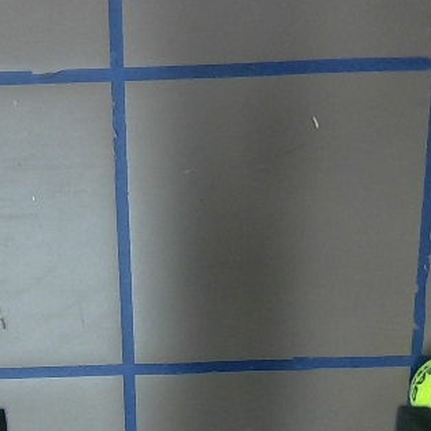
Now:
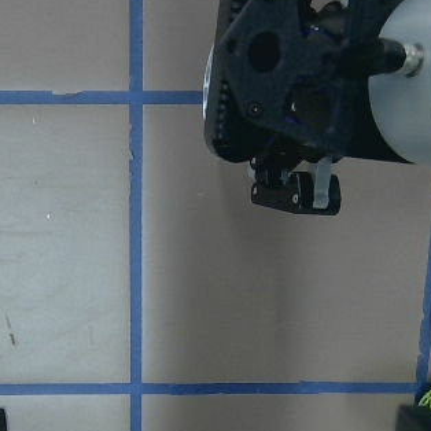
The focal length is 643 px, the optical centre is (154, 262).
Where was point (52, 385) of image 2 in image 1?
[45, 368]
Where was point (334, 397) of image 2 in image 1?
[328, 372]
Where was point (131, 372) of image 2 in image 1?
[123, 353]
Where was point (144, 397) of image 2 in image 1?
[138, 377]
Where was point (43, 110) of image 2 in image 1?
[24, 91]
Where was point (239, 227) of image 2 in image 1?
[227, 203]
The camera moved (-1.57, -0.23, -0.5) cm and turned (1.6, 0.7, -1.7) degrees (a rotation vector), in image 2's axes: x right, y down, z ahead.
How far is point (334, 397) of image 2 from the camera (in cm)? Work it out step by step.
Same point in image 1: (328, 372)
Lens distortion: small
Without the rotation = (328, 372) rotated by (-1.6, -0.7, 1.7) degrees = (317, 395)
Parallax in x = 317 - 334 = -17 px
Pixels from centre = 317 - 154 = 163 px
Depth = (focal length × move right - pixels from centre × move ahead) / parallax = (643 × (-1.57) - 163 × (-0.5)) / (-17) = (-1009.51 - (-81.5)) / (-17) = -928.01 / (-17) = 54.6 cm
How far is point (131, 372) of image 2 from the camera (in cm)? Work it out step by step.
Same point in image 1: (123, 353)
Lens distortion: small
Without the rotation = (123, 353) rotated by (-1.6, -0.7, 1.7) degrees = (112, 370)
Parallax in x = 112 - 131 = -19 px
Pixels from centre = 112 - 154 = -42 px
Depth = (focal length × move right - pixels from centre × move ahead) / parallax = (643 × (-1.57) - (-42) × (-0.5)) / (-19) = (-1009.51 - 21) / (-19) = -1030.51 / (-19) = 54.2 cm
